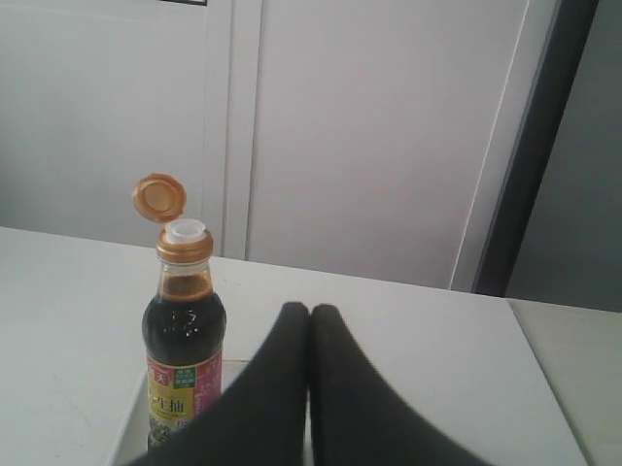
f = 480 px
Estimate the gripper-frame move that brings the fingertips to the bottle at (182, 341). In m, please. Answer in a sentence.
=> Along the gripper's own axes, the bottle at (182, 341) is offset from the fingertips by 0.094 m to the left, 0.147 m down and 0.208 m forward.
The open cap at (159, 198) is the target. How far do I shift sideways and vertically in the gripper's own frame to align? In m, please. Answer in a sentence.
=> The in-plane displacement from the gripper axis to the open cap at (159, 198) amounts to 0.113 m to the left and 0.048 m down.
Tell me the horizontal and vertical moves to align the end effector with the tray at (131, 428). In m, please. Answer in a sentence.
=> The lateral and vertical move bringing the gripper in line with the tray at (131, 428) is 0.170 m to the left and 0.289 m down.
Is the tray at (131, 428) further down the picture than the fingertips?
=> Yes.
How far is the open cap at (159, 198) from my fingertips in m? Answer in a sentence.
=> The open cap at (159, 198) lies roughly 0.280 m from the fingertips.
